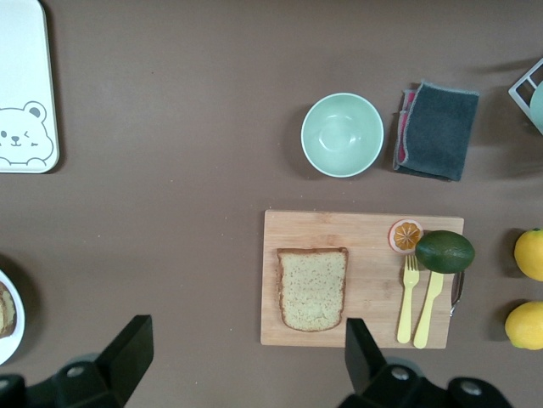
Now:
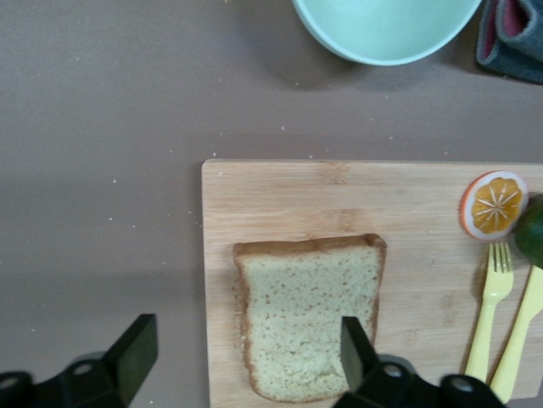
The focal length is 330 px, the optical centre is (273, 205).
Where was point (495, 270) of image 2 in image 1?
[408, 269]
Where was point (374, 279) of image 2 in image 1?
[342, 268]
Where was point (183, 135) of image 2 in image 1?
[257, 198]
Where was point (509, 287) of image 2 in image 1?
[417, 279]
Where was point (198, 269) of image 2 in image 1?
[259, 260]
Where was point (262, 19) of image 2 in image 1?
[293, 151]
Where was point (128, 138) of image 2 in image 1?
[233, 199]
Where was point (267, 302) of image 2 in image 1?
[291, 276]
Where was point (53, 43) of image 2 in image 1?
[208, 161]
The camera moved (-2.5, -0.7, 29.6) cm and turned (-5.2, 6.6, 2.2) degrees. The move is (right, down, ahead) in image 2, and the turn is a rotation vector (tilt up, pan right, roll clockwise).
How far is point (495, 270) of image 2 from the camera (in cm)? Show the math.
Same point in image 1: (408, 269)
Lens distortion: small
Corrected for the turn = (408, 269) rotated by (5.2, -6.6, -2.2) degrees = (366, 232)
Disparity in x = 366 - 495 = -129 px
Pixels from centre = 366 - 273 = 93 px
Depth = (focal length * move right - pixels from centre * move ahead) / disparity = (330 * (-2.5) - 93 * 29.6) / (-129) = (-825 - 2752.8) / (-129) = -3577.8 / (-129) = 27.7 cm
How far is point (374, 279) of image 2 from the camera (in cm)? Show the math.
Same point in image 1: (342, 268)
Lens distortion: small
Corrected for the turn = (342, 268) rotated by (5.2, -6.6, -2.2) degrees = (304, 235)
Disparity in x = 304 - 374 = -70 px
Pixels from centre = 304 - 273 = 31 px
Depth = (focal length * move right - pixels from centre * move ahead) / disparity = (330 * (-2.5) - 31 * 29.6) / (-70) = (-825 - 917.6) / (-70) = -1742.6 / (-70) = 24.9 cm
